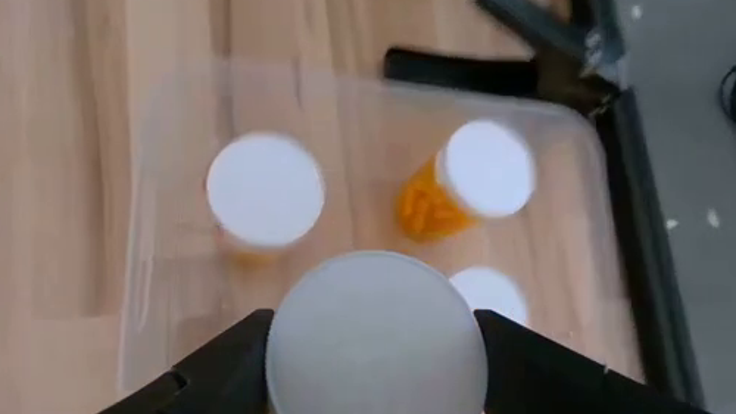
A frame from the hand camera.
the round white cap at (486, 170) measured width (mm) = 44
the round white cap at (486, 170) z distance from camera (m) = 0.21
